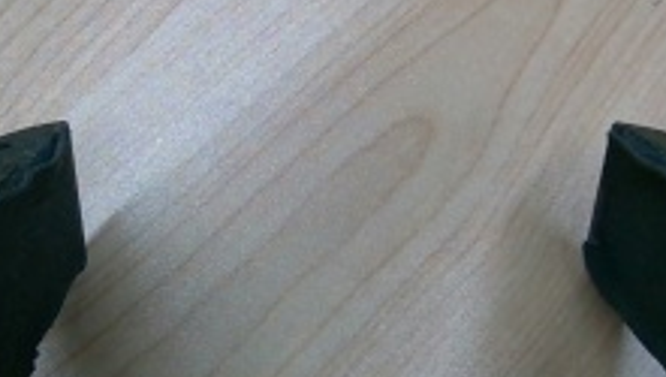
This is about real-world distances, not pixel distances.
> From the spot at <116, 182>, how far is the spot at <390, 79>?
0.051m
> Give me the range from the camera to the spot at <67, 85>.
0.111m
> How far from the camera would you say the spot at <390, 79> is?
0.117m
